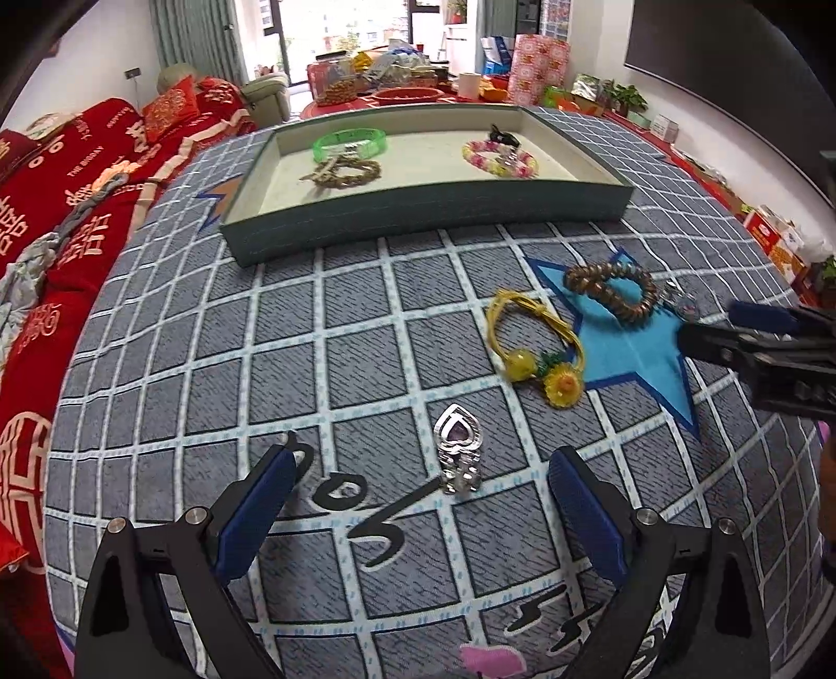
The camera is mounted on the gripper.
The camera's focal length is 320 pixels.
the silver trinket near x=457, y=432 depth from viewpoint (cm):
12.4
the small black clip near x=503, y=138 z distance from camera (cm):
25.8
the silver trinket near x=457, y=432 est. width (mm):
17
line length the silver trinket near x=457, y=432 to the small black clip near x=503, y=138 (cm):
28.8
